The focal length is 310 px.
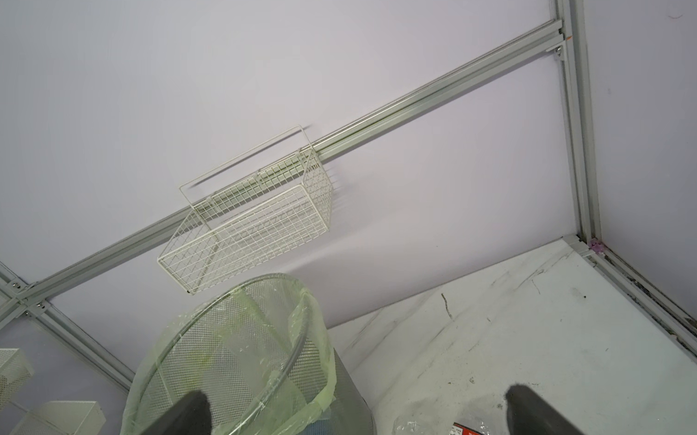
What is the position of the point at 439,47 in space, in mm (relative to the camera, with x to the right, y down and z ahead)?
(149, -257, 510)

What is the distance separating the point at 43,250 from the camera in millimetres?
675

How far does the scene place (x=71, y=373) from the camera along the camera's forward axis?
75.5cm

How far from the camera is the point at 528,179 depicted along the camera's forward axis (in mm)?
622

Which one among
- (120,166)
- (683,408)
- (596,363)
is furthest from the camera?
(120,166)

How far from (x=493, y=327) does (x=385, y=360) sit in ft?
0.713

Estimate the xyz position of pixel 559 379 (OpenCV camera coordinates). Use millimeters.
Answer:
(321, 229, 459)

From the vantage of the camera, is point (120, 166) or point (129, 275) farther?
point (129, 275)

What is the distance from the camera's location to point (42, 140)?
0.567 metres

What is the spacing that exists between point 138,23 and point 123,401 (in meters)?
0.870

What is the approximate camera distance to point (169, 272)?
487 millimetres

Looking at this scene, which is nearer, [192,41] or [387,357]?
[192,41]

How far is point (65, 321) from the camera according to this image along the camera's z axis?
2.496ft

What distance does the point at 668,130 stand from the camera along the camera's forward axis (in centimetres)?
40.2

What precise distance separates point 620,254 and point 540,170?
228mm

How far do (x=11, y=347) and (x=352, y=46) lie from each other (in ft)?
2.988

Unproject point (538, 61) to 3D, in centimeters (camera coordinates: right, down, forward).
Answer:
(32.1, -24.4, 52.5)

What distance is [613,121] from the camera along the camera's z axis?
49.3 centimetres

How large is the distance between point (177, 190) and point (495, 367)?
2.152ft

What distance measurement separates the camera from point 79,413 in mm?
633

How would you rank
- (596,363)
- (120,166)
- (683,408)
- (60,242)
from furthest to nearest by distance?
(60,242), (120,166), (596,363), (683,408)

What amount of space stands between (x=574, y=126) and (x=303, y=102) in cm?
48.2

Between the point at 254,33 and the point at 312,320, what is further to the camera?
the point at 254,33
